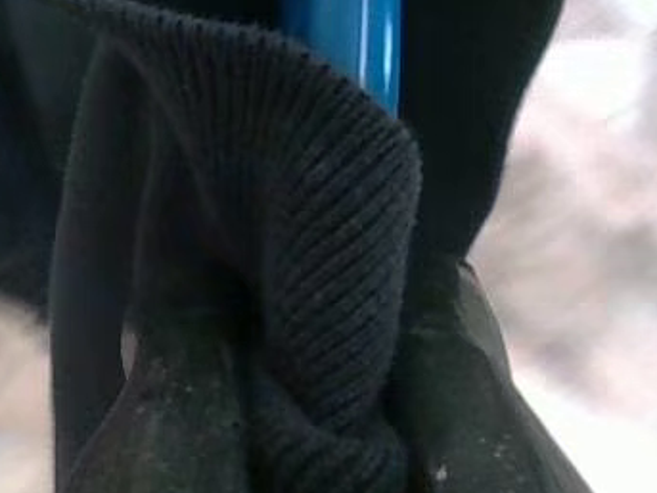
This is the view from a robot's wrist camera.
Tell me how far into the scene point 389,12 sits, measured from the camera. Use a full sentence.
In camera coordinates, point 389,12 has a depth of 7.8 cm.
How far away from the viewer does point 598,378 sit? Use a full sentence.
The estimated depth of point 598,378 from the camera is 80.6 cm.
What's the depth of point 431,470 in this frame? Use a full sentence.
Along the camera's viewing axis, point 431,470 is 5.8 cm out.
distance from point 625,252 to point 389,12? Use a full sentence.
The distance from point 625,252 to point 389,12 is 87.3 cm.
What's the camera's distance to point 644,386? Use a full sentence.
Measured from the camera, point 644,386 is 80.7 cm away.
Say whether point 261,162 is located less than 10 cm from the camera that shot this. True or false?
True.
